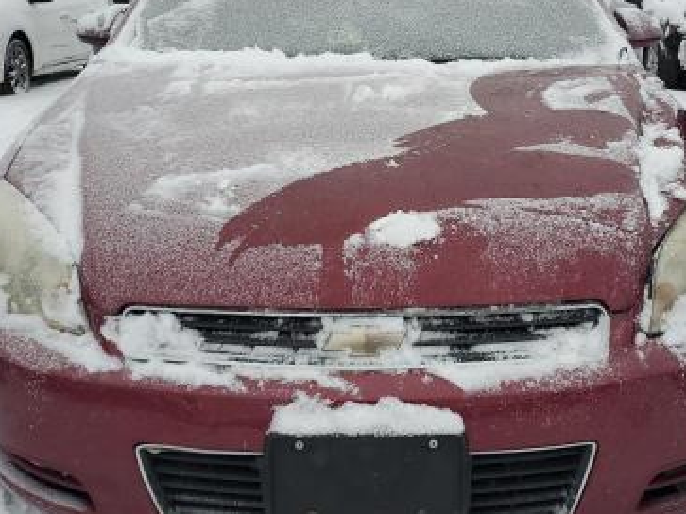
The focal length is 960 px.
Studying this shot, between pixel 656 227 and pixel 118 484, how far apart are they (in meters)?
1.12

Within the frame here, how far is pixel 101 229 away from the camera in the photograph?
1.84m

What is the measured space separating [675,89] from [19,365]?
28.9 feet

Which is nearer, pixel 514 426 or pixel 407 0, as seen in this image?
pixel 514 426

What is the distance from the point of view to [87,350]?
175 cm

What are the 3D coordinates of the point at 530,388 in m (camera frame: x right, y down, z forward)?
(0.32, 0.23, 1.64)

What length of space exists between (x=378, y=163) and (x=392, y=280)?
38 centimetres

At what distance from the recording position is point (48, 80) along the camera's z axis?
10552 millimetres

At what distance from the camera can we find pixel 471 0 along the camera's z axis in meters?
2.94

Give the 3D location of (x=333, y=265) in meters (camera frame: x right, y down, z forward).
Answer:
(-0.02, 0.02, 1.70)

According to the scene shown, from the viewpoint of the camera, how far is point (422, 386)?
1633mm

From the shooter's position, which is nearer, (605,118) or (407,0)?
(605,118)

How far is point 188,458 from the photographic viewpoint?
171cm

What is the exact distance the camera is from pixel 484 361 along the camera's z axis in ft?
5.49

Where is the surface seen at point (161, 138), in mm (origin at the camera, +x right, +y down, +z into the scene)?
(-407, -265, 2165)

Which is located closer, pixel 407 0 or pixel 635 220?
pixel 635 220

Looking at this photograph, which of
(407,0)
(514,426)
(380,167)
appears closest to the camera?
(514,426)

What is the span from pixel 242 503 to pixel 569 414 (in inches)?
23.7

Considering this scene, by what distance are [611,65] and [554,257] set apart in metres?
1.14

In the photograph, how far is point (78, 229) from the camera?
1.86m

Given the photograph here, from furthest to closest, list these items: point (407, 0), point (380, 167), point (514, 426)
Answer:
1. point (407, 0)
2. point (380, 167)
3. point (514, 426)

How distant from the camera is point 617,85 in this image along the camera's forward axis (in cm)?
246

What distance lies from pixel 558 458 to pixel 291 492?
475 millimetres
